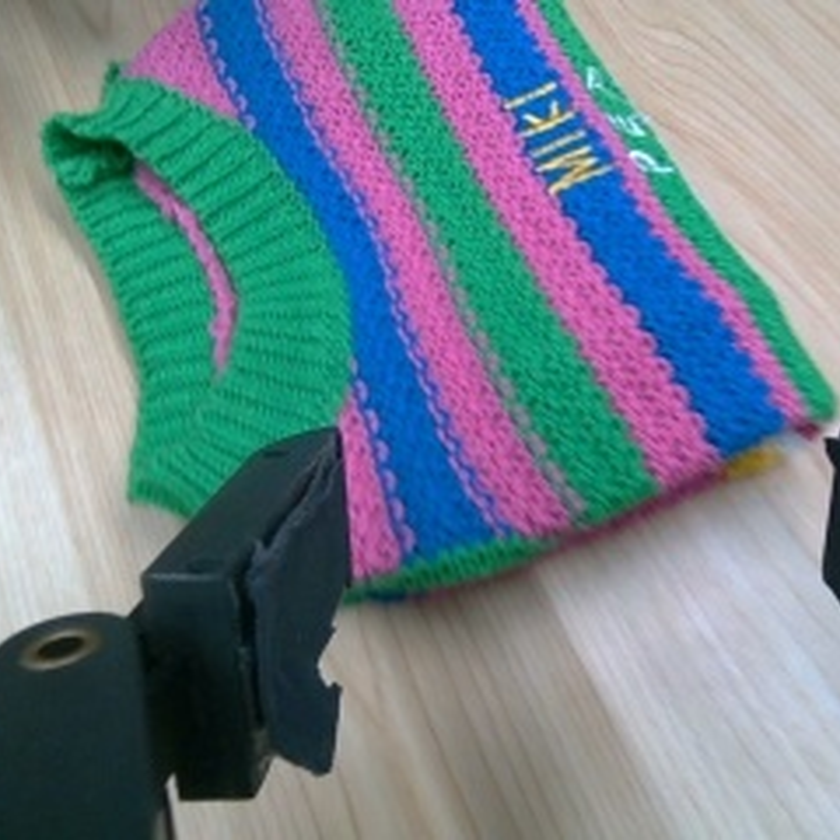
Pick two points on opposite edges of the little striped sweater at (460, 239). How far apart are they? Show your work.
Physical size ~ 12.4 cm
Edge pixels: (141, 374), (663, 154)
Apparent size = sqrt((663 - 141)**2 + (374 - 154)**2) = 566 px
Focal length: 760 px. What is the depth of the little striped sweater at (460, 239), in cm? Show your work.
Depth = focal length * physical size / apparent size = 760 * 12.4 / 566 = 16.7 cm
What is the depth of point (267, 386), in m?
0.148
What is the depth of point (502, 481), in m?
0.137
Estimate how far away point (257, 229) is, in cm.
16.7
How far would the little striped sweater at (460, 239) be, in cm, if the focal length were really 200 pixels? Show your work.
Depth = focal length * physical size / apparent size = 200 * 12.4 / 566 = 4.4 cm
